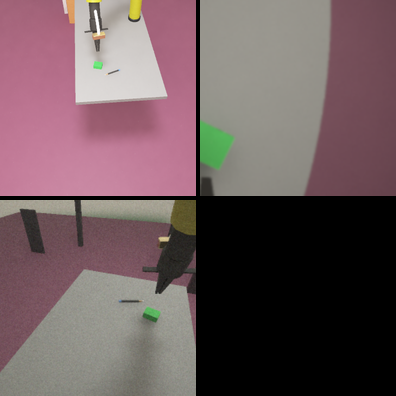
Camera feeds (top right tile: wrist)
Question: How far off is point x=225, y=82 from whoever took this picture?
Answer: About 9.3 inches

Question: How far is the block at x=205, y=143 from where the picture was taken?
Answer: About 7.9 inches

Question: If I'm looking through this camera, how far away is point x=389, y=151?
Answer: About 53.8 inches

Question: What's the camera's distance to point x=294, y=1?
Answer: About 11.2 inches

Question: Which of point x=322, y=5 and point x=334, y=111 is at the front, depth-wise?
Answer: Point x=322, y=5

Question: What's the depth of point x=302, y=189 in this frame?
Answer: About 10.6 inches

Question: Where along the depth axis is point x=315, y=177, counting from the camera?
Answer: About 44.2 inches

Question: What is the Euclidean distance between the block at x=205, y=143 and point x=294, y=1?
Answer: About 8.7 inches

